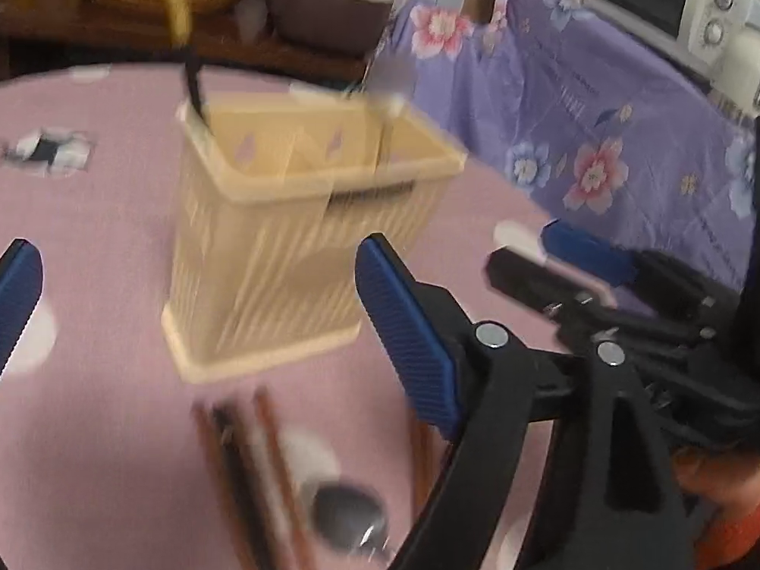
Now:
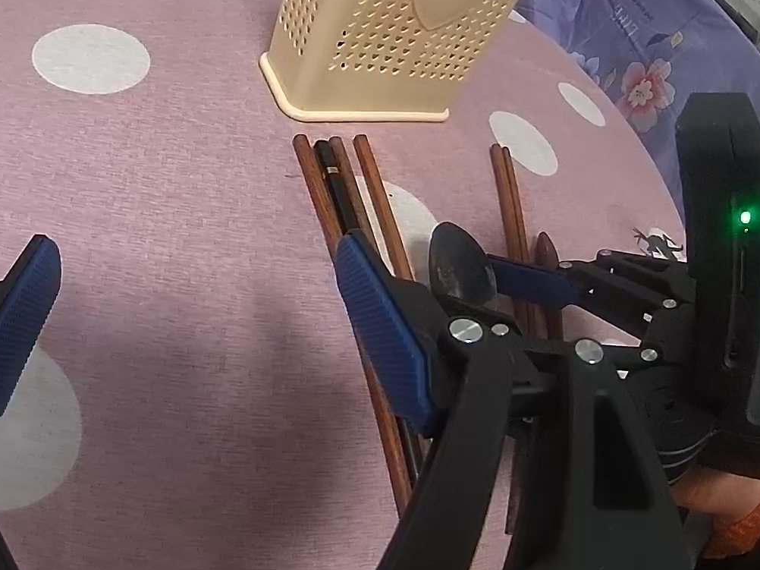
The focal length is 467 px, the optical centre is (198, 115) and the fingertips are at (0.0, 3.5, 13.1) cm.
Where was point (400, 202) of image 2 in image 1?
[298, 448]
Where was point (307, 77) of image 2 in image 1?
[198, 349]
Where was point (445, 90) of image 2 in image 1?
[352, 311]
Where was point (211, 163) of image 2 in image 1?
[114, 437]
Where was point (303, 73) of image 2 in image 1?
[193, 346]
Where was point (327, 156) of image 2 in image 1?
[228, 414]
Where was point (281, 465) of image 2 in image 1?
out of view
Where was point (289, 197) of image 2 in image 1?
[185, 468]
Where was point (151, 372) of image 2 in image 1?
out of view
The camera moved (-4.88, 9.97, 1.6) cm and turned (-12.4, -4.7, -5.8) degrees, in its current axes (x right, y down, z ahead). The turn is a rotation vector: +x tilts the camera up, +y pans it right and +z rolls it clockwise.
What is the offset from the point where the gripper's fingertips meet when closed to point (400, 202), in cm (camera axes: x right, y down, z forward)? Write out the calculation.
Match in image 1: (298, 448)
Lens distortion: too large to triangulate
Estimated depth ≈ 22.7 cm
Right of the camera ≈ 10.7 cm
Down from the camera ≈ 4.6 cm
From the fingertips = (right, down, depth) − fingertips = (10.7, 4.6, 22.7) − (0.0, 3.5, 13.1) = (10.7, 1.1, 9.6) cm
Between the fingers? no
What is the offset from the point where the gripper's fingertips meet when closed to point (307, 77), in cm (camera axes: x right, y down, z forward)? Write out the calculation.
Match in image 1: (198, 349)
Lens distortion: too large to triangulate
Estimated depth ≈ 24.6 cm
Right of the camera ≈ 5.9 cm
Down from the camera ≈ -2.1 cm
From the fingertips = (right, down, depth) − fingertips = (5.9, -2.1, 24.6) − (0.0, 3.5, 13.1) = (5.9, -5.6, 11.5) cm
Between the fingers? no
